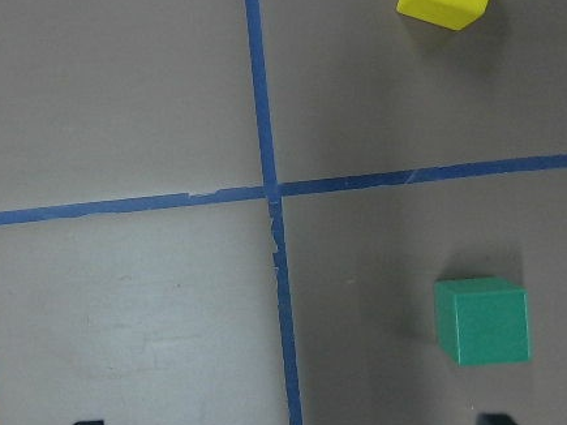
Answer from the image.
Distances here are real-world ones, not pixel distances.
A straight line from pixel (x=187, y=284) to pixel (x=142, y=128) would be 12.4 cm long.
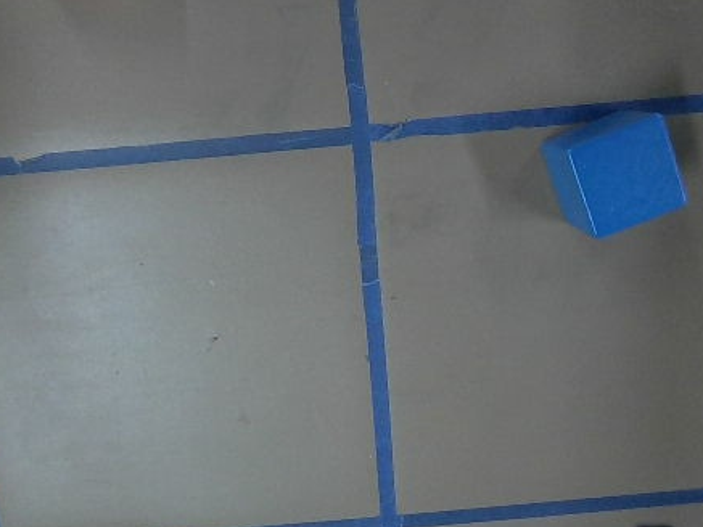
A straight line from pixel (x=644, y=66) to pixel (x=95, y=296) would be 33.2 cm long.
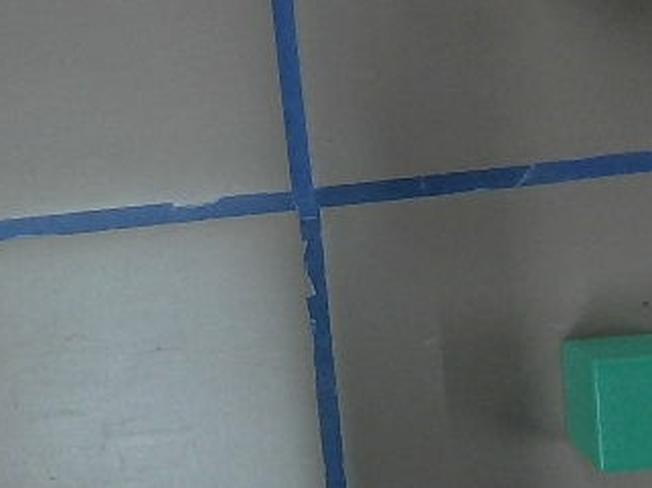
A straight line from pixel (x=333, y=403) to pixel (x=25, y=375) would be 15.1 cm long.
